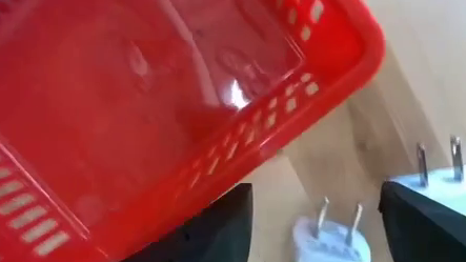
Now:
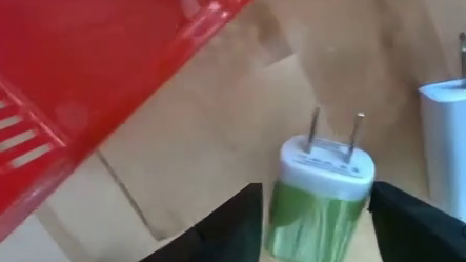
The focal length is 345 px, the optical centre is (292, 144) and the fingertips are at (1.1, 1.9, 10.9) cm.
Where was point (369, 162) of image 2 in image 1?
[366, 247]
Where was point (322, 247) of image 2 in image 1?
out of view
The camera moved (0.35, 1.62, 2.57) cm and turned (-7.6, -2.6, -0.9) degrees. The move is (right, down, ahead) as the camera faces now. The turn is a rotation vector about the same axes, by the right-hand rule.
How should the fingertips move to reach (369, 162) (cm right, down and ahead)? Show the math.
Match in image 1: (366, 247)
Lens distortion: small
With the camera's turn undone = (366, 247) rotated by (7.6, 2.6, 0.9) degrees = (379, 201)
Parallax in y = 201 − 162 = 39 px
Pixels from centre = 201 − 144 = 57 px
Depth = (focal length × move down − pixels from centre × move ahead) / parallax = (345 × 1.62 − 57 × 2.57) / 39 = (558.9 − 146.49) / 39 = 412.41 / 39 = 10.6 cm
Right of the camera = (x − centre x) × depth / focal length = (369 − 292) × 10.6 / 345 = 2.4 cm
Down from the camera = (y − centre y) × depth / focal length = (162 − 144) × 10.6 / 345 = 0.6 cm
From the fingertips = (right, down, depth) − fingertips = (2.4, 0.6, 10.6) − (1.1, 1.9, 10.9) = (1.3, -1.3, -0.3) cm
Between the fingers? maybe
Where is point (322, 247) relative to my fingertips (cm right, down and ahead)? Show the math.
Match in image 1: out of view, so can't triangulate
Estimated depth ≈ 10.3 cm
Right of the camera = (x − centre x) × depth / focal length = (322 − 292) × 10.3 / 345 = 0.9 cm
Down from the camera = (y − centre y) × depth / focal length = (247 − 144) × 10.3 / 345 = 3.1 cm
From the fingertips = (right, down, depth) − fingertips = (0.9, 3.1, 10.3) − (1.1, 1.9, 10.9) = (-0.2, 1.2, -0.6) cm
Between the fingers? yes
